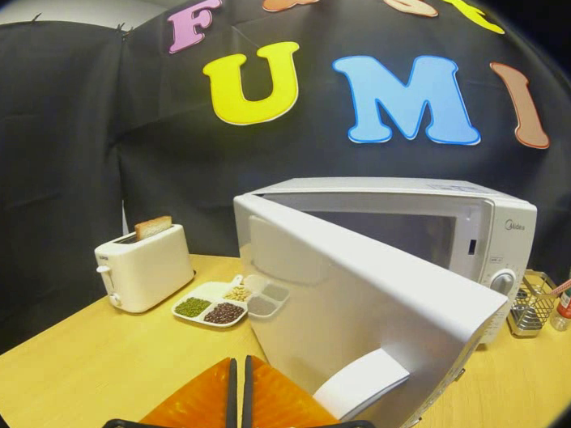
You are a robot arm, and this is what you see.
Prompt: Which object lies further away from the lens, the bench near <100, 366> or the spot at <185, 131>?
Response: spot at <185, 131>

Prompt: Which has the larger depth value, the spot at <118, 345> or the toaster near <145, 265>?
Response: toaster near <145, 265>

Prompt: For this image, determine the depth of the spot at <159, 330>. Report lengths in m. Number only.
Response: 0.399

Prompt: Which one's further back, the spot at <209, 224> or the spot at <462, 248>?
Response: spot at <209, 224>

Prompt: camera to the spot at <106, 263> distance pls
Report lengths in m. Number only.
Response: 0.427

Prompt: In this photo, does the spot at <103, 188> lie less than 0.59 meters from the point the shot was taken from?
Response: No

Prompt: How far do you reckon the toaster near <145, 265> is from the spot at <103, 188>, in m? Number only.
Response: 0.580

